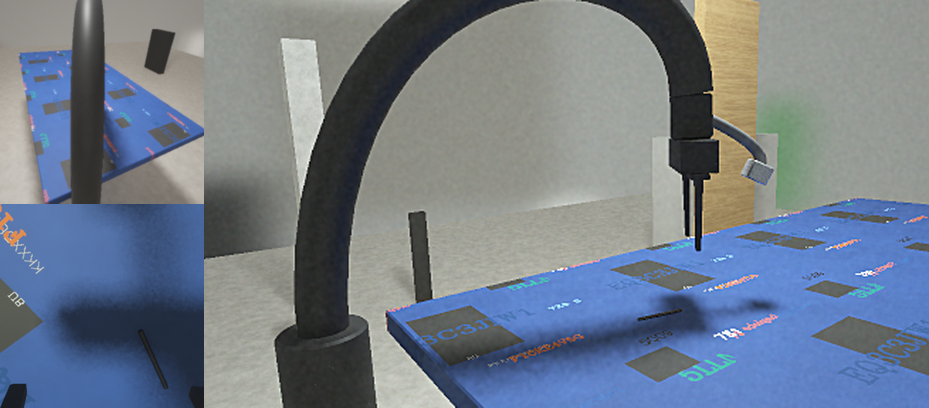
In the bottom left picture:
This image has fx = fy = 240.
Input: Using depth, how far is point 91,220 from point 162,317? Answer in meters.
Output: I get 0.08 meters.
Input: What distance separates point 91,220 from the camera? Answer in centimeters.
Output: Around 14 centimeters.
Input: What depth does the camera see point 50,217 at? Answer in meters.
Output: That's 0.14 meters.
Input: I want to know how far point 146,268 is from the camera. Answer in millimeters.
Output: It's about 158 millimeters away.
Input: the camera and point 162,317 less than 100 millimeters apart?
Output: no
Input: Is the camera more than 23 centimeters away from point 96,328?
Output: no
